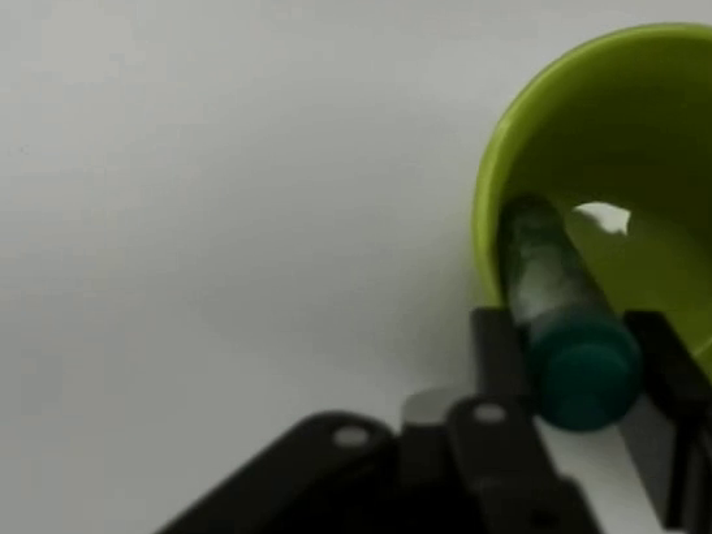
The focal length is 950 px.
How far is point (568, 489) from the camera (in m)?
0.103
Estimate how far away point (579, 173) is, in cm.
26.4
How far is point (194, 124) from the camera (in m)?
0.304
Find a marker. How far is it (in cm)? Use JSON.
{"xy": [555, 300], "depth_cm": 15.9}
